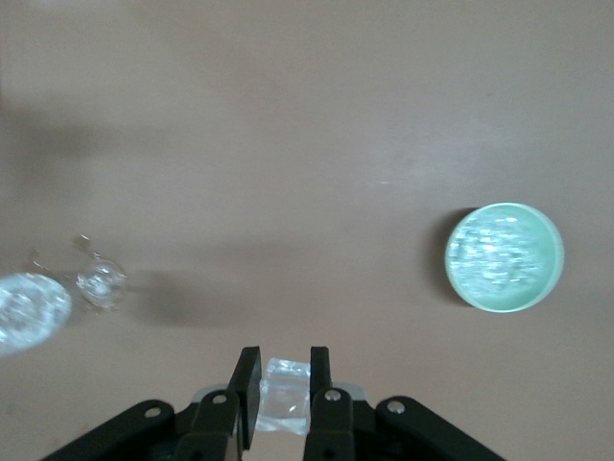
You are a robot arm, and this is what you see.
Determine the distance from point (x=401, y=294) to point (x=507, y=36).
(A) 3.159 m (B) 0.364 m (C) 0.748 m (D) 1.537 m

B

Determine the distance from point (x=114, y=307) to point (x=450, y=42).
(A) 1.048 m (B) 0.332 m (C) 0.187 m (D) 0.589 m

D

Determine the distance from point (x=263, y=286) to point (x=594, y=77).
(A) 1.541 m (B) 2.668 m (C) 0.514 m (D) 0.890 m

C

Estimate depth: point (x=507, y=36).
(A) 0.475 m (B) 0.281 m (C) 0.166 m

A

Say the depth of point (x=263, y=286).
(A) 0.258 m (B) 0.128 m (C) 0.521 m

C

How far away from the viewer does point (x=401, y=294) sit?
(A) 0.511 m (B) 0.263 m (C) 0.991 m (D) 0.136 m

A

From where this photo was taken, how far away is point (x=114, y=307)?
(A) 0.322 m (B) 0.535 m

B

